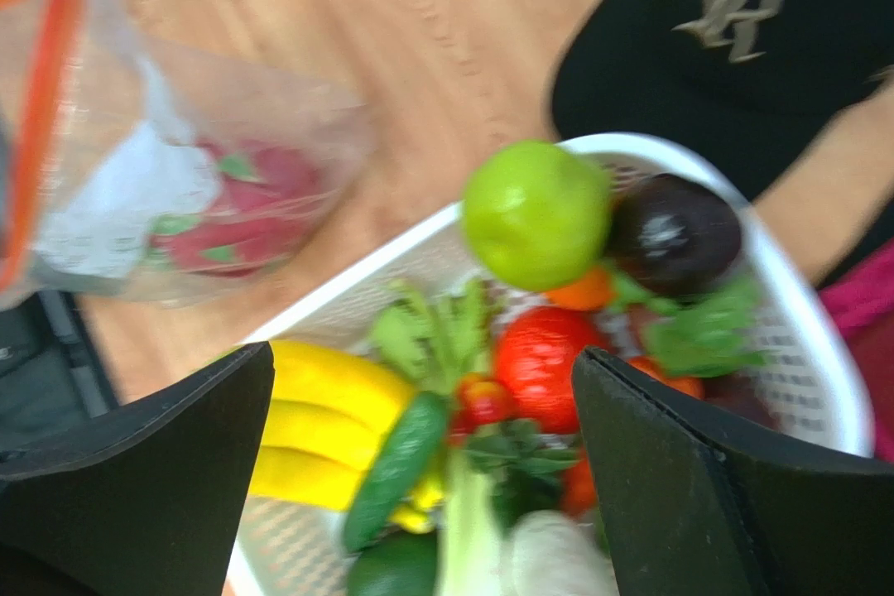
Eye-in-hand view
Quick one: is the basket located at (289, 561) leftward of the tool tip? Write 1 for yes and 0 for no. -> 1
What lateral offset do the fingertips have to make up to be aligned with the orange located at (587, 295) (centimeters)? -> right: 9.7 centimeters
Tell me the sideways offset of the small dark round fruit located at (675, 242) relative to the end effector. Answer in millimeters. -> right: 117 millimeters
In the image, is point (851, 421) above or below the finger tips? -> below
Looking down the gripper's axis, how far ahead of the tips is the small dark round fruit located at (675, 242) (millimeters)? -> 91 millimeters
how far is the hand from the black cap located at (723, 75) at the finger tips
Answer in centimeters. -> 28.0 centimeters
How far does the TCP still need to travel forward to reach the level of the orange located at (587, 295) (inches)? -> 4.6 inches
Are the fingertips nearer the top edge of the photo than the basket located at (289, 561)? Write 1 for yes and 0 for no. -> 1
